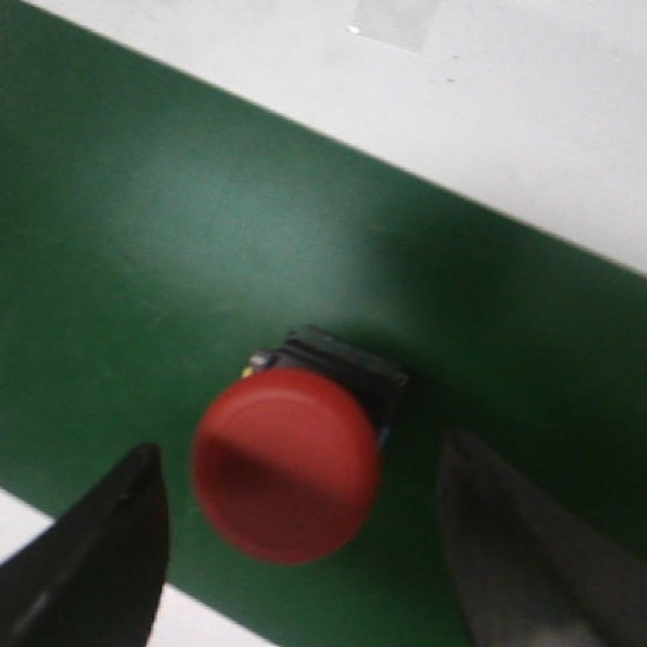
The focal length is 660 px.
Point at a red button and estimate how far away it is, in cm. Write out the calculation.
Position in the image: (287, 450)
Opposite edges: (286, 370), (286, 562)
Apparent span = 562 - 370 = 192 px
Physical span: about 3.5 cm
Depth = focal length * physical span / apparent span = 660 * 3.5 / 192 = 12.0 cm
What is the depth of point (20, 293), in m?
0.224
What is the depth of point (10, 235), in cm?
22.3
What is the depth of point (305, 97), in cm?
24.9
